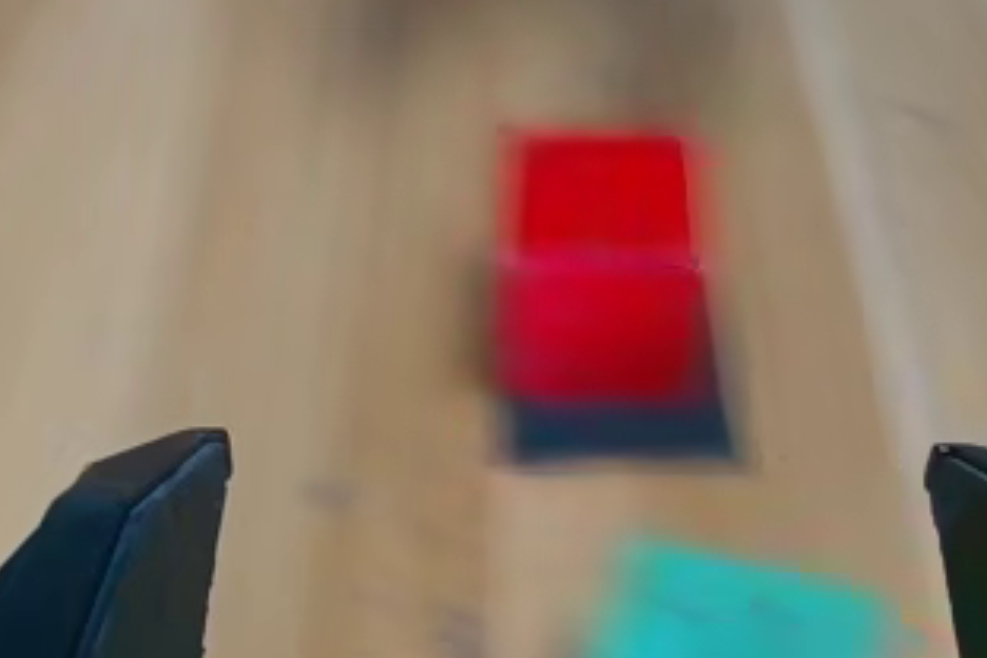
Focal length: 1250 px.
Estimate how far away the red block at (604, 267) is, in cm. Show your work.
Real size ≈ 5.7 cm
Endpoints: (604, 134), (604, 403)
Apparent size = 403 − 134 = 269 px
Distance = focal length × real size ÷ apparent size = 1250 × 5.7 ÷ 269 = 26.5 cm
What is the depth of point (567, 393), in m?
0.271
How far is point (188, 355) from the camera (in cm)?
28.7
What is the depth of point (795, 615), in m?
0.189
